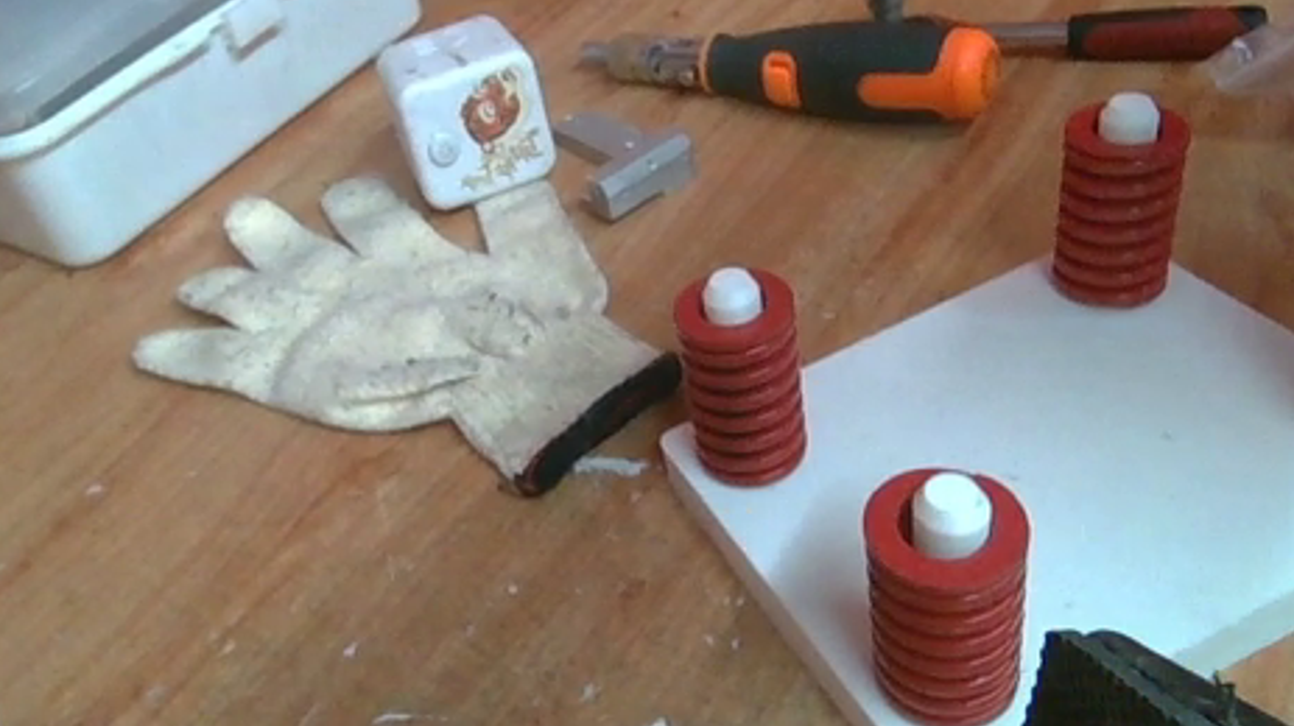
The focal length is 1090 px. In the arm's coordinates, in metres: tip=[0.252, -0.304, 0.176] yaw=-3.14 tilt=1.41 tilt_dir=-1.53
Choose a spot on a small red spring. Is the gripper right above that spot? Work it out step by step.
Small red spring: at (742, 367)
Spot straight below the gripper: below the picture
Gap right in the picture: about 0.036 m
Gap up in the picture: about 0.150 m
Picture right, in the arm's axes = (cos(yaw), sin(yaw)) = (cos(-3.14), sin(-3.14)) = (-1.000, -0.002)
Picture up, in the arm's axes = (-sin(yaw), cos(yaw)) = (0.002, -1.000)
Move = gap right * picture right + gap up * picture up = 0.036 * (-1.000, -0.002) + 0.150 * (0.002, -1.000) = (-0.036, -0.150) m
New position = tip + move = (0.252, -0.304) + (-0.036, -0.150) = (0.216, -0.454) m
Distance to move = sqrt((-0.036)^2 + (-0.150)^2) = 0.154 m
Lined up (within 0.02 m)? 0.154 >= 0.02, so no
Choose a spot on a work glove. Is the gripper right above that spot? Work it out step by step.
Work glove: at (387, 330)
Spot straight below the gripper: below the picture
Gap right in the picture: about -0.077 m
Gap up in the picture: about 0.256 m
Picture right, in the arm's axes = (cos(yaw), sin(yaw)) = (cos(-3.14), sin(-3.14)) = (-1.000, -0.002)
Picture up, in the arm's axes = (-sin(yaw), cos(yaw)) = (0.002, -1.000)
Move = gap right * picture right + gap up * picture up = -0.077 * (-1.000, -0.002) + 0.256 * (0.002, -1.000) = (0.078, -0.256) m
New position = tip + move = (0.252, -0.304) + (0.078, -0.256) = (0.330, -0.560) m
Distance to move = sqrt(0.078^2 + (-0.256)^2) = 0.268 m
Lined up (within 0.02 m)? 0.268 >= 0.02, so no
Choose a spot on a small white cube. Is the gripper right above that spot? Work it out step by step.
Small white cube: at (462, 82)
Spot straight below the gripper: below the picture
Gap right in the picture: about -0.037 m
Gap up in the picture: about 0.336 m
Picture right, in the arm's axes = (cos(yaw), sin(yaw)) = (cos(-3.14), sin(-3.14)) = (-1.000, -0.002)
Picture up, in the arm's axes = (-sin(yaw), cos(yaw)) = (0.002, -1.000)
Move = gap right * picture right + gap up * picture up = -0.037 * (-1.000, -0.002) + 0.336 * (0.002, -1.000) = (0.038, -0.336) m
New position = tip + move = (0.252, -0.304) + (0.038, -0.336) = (0.290, -0.640) m
Distance to move = sqrt(0.038^2 + (-0.336)^2) = 0.338 m
Lined up (within 0.02 m)? 0.338 >= 0.02, so no
